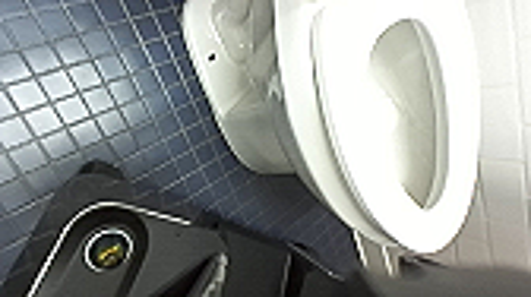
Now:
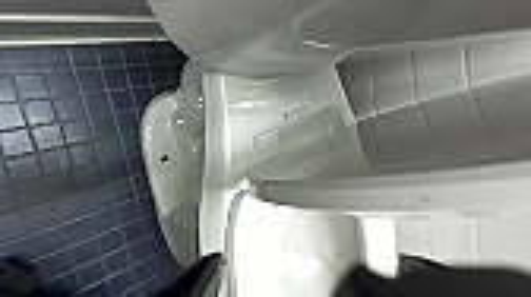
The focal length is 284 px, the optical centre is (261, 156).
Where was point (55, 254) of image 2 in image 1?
[132, 157]
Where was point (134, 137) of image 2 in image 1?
[178, 38]
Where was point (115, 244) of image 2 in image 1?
[183, 147]
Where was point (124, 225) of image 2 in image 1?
[187, 128]
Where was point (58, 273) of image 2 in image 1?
[138, 175]
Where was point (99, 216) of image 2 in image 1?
[163, 120]
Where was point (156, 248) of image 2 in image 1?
[220, 149]
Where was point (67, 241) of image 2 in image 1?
[140, 145]
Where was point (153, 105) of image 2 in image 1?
[190, 0]
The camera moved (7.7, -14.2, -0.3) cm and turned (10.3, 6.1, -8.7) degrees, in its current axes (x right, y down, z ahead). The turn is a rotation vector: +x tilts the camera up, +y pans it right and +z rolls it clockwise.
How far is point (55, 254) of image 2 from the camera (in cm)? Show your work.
In image 1: (132, 157)
Lens distortion: small
With the camera's turn undone = (132, 157) rotated by (-10.3, -6.1, 8.7) degrees = (89, 187)
Shift in y = 187 - 254 = -67 px
Pixels from centre = 187 - 156 = 31 px
Depth = (focal length × move down - pixels from centre × move ahead) / shift = (284 × (-14.2) - 31 × (-0.3)) / (-67) = (-4032.8 - (-9.3)) / (-67) = -4023.5 / (-67) = 60.1 cm
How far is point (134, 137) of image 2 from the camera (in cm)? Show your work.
In image 1: (178, 38)
Lens distortion: small
With the camera's turn undone = (178, 38) rotated by (-10.3, -6.1, 8.7) degrees = (165, 78)
Shift in y = 78 - 137 = -59 px
Pixels from centre = 78 - 156 = -78 px
Depth = (focal length × move down - pixels from centre × move ahead) / shift = (284 × (-14.2) - (-78) × (-0.3)) / (-59) = (-4032.8 - 23.4) / (-59) = -4056.2 / (-59) = 68.7 cm
